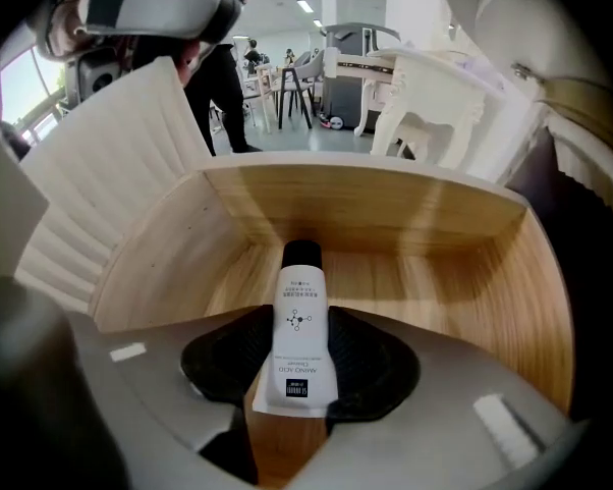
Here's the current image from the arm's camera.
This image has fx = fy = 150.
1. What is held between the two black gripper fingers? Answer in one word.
Tube
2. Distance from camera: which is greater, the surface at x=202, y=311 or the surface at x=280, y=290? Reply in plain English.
From the camera's viewpoint, the farther of the surface at x=202, y=311 and the surface at x=280, y=290 is the surface at x=202, y=311.
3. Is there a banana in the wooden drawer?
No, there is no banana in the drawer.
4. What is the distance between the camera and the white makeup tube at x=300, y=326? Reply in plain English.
The scene depth at the white makeup tube at x=300, y=326 is 3.6 in.
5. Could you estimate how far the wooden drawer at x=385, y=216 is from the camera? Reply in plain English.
The z-distance from the camera to the wooden drawer at x=385, y=216 is 4.1 in.
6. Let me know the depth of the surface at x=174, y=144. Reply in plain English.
The range from the camera to the surface at x=174, y=144 is 2.5 in.
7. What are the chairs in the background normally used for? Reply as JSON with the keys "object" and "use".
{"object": "chair", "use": "sitting on"}
